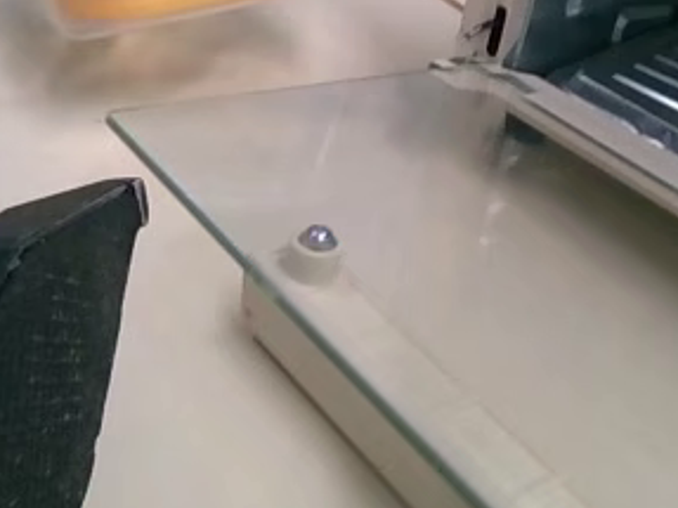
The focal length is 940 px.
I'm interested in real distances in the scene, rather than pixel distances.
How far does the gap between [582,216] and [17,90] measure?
0.219m

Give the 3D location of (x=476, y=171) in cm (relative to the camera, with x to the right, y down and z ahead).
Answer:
(5.4, -3.3, 36.3)

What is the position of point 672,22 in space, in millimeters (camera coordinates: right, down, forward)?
(151, -104, 402)

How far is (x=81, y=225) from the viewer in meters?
0.088

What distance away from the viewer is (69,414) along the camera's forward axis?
0.282 feet

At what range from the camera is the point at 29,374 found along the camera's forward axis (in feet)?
0.254

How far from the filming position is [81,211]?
88 mm

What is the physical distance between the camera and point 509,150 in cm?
38.3

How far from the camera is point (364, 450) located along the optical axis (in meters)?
0.230

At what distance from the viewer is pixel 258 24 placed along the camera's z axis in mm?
441

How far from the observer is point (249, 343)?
0.860ft

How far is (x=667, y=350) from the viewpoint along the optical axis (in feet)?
0.916

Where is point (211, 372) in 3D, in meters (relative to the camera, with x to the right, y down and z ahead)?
(-0.032, 0.030, 0.252)
